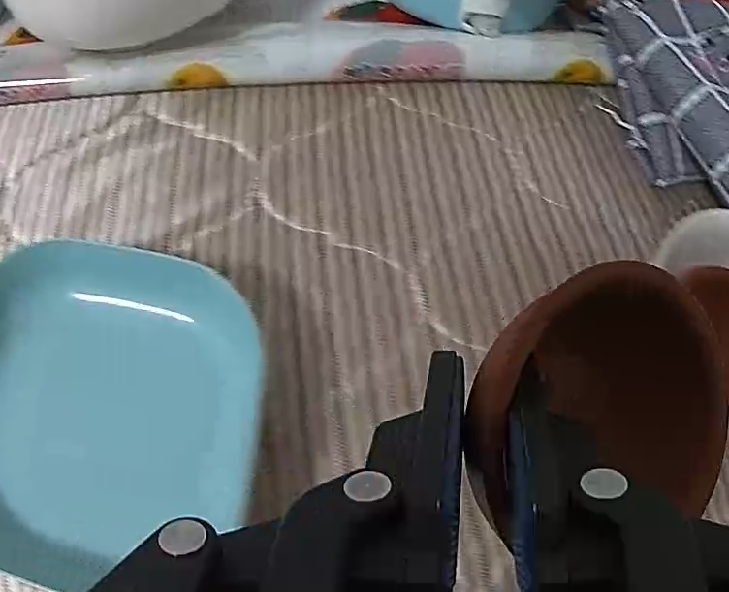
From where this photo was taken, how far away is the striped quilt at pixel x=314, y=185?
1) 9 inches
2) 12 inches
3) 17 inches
2)
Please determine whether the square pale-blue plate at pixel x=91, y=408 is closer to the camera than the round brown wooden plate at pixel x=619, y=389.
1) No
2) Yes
1)
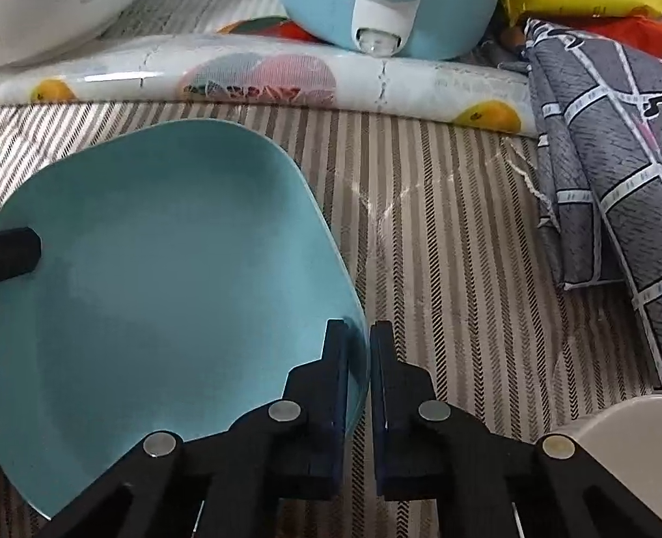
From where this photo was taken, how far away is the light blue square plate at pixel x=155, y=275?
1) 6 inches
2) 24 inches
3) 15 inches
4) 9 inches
1)
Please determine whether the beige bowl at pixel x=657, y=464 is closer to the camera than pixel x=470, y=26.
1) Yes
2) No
1)
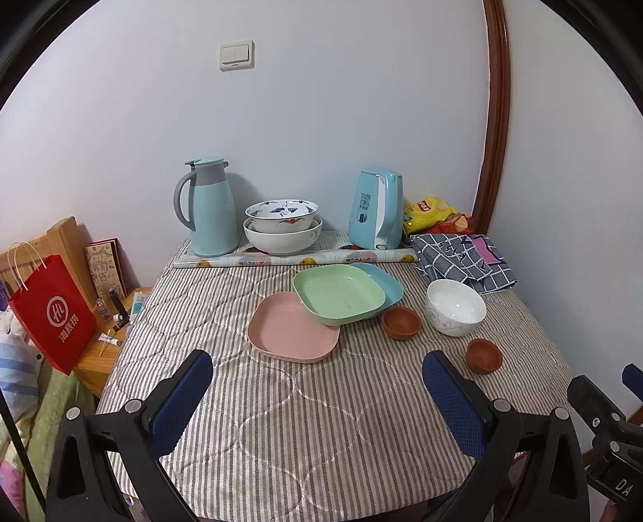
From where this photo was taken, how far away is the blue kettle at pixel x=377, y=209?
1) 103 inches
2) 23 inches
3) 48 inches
2)
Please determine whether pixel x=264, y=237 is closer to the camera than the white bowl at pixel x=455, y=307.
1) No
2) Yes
1)
